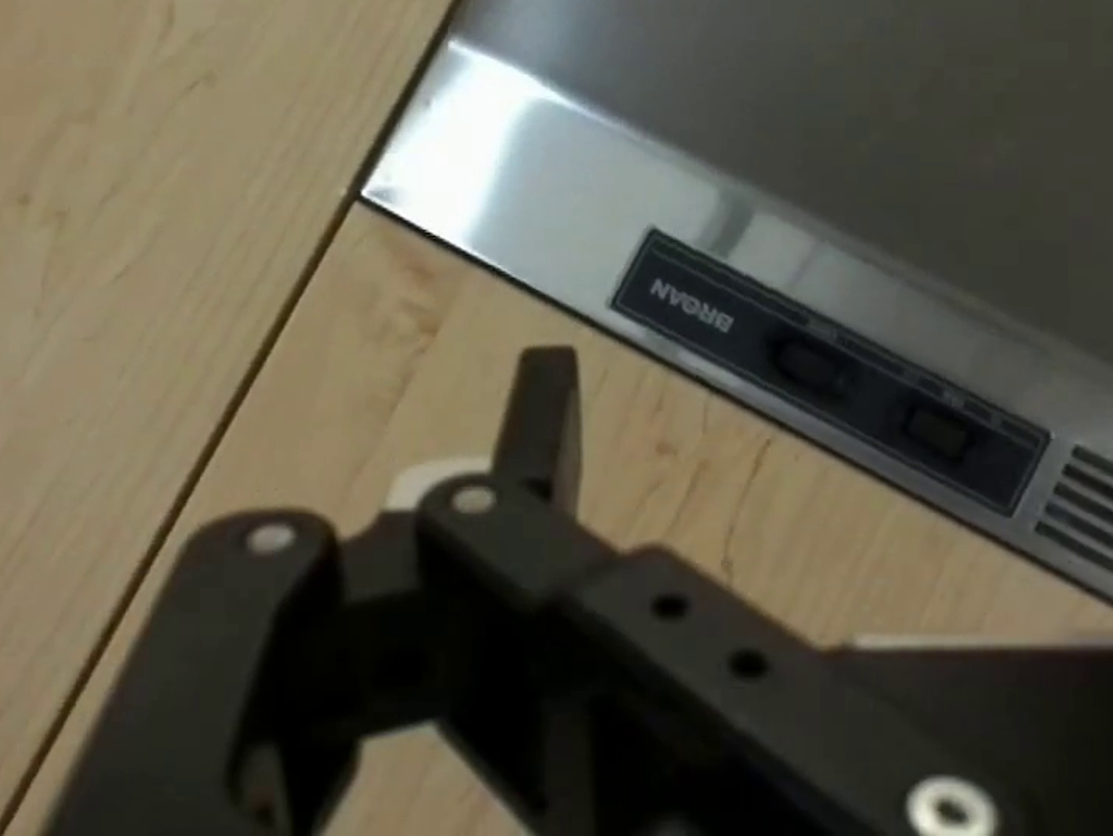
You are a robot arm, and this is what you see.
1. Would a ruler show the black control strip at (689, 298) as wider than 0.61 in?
yes
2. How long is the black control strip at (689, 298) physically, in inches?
5.6 in
